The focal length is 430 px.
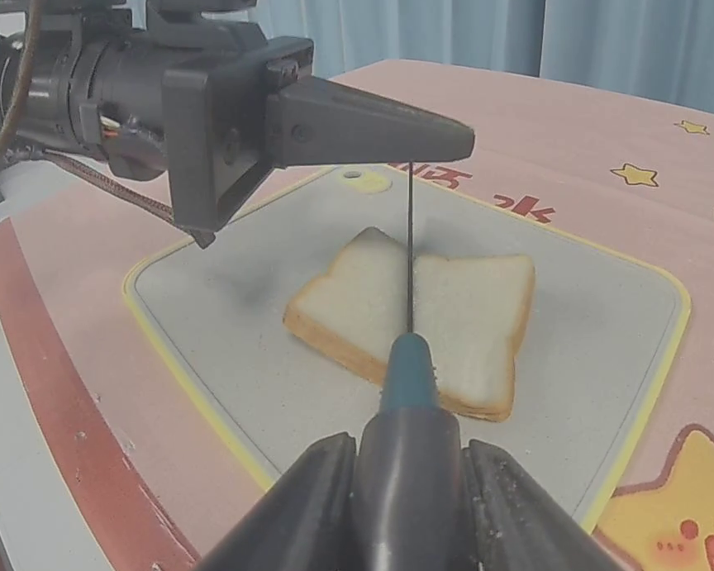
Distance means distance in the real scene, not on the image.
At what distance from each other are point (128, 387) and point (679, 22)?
1061mm

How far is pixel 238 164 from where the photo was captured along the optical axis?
0.133 meters

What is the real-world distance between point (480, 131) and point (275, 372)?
0.931 feet

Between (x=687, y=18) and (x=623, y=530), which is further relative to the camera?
(x=687, y=18)

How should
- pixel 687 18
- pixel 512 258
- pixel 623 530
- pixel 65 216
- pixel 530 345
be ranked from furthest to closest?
pixel 687 18 > pixel 65 216 > pixel 512 258 > pixel 530 345 > pixel 623 530

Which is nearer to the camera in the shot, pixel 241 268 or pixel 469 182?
pixel 241 268

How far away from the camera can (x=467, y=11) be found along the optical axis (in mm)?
925

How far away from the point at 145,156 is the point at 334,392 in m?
0.115

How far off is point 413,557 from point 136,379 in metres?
0.164

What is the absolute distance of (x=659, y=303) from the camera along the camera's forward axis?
0.179 m

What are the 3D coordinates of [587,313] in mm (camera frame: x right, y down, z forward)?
(106, 15, 182)

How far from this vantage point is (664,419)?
0.139 meters

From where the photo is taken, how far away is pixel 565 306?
7.40 inches

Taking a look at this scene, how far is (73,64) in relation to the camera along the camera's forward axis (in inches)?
5.34

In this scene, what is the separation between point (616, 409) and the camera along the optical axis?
0.145m

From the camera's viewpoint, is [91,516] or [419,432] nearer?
[419,432]

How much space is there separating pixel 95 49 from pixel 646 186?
1.097 ft

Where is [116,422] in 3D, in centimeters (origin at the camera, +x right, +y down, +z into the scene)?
(-10.2, 6.0, 17.1)

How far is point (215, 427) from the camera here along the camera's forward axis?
0.166m

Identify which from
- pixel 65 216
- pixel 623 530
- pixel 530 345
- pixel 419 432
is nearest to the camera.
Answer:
pixel 419 432

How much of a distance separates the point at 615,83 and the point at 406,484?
1.040 meters

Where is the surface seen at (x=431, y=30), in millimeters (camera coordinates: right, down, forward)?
(194, -698, 1037)

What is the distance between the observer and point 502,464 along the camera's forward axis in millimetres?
78
